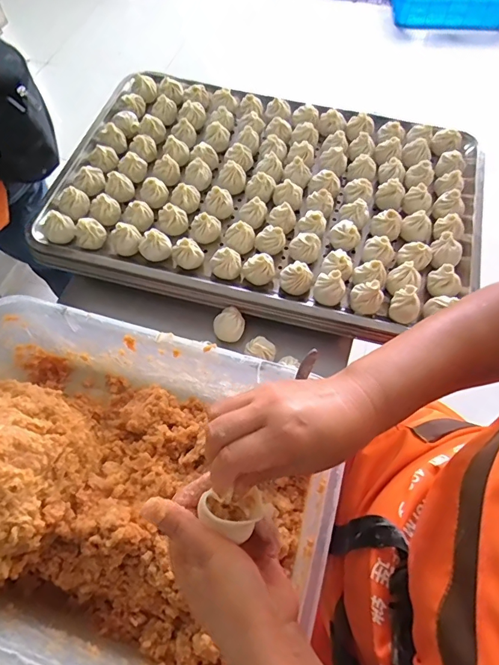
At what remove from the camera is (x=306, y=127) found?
0.642 m

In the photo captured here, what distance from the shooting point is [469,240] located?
1.896 feet

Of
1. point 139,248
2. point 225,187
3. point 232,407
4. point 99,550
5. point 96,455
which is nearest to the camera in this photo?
point 232,407

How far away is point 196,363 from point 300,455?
0.609 ft

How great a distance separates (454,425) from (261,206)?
14.75 inches

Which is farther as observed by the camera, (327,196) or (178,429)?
(327,196)

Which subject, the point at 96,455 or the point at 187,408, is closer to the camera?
the point at 96,455

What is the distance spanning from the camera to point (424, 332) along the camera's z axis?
1.045 feet

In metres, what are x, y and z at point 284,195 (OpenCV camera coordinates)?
(0.047, -0.189, 0.587)

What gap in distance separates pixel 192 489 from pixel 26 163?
23.46 inches

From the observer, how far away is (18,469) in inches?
13.28

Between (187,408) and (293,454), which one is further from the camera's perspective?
(187,408)

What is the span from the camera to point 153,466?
1.399ft

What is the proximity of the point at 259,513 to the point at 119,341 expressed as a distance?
0.751ft

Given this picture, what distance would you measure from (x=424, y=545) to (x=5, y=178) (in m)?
0.718

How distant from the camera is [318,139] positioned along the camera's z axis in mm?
665

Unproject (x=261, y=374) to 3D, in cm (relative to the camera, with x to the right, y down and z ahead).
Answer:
(1.1, 3.9, 39.5)

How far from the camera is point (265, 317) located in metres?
0.547

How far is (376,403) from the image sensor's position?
0.931ft

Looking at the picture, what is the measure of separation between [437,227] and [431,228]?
1.0cm

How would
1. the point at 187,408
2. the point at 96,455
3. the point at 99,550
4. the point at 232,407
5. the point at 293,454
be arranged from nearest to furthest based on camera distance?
1. the point at 293,454
2. the point at 232,407
3. the point at 99,550
4. the point at 96,455
5. the point at 187,408

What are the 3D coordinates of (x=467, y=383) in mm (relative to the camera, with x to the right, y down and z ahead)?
(167, 39, 328)

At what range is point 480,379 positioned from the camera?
1.089 ft
